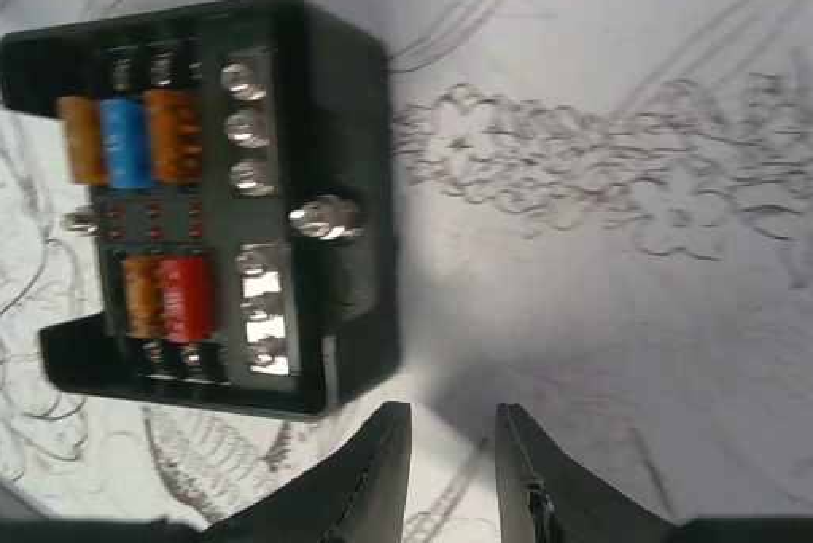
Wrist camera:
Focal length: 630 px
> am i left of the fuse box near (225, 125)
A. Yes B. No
B.
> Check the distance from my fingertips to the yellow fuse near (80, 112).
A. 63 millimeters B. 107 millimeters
B.
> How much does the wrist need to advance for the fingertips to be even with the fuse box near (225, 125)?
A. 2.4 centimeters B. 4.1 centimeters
B.
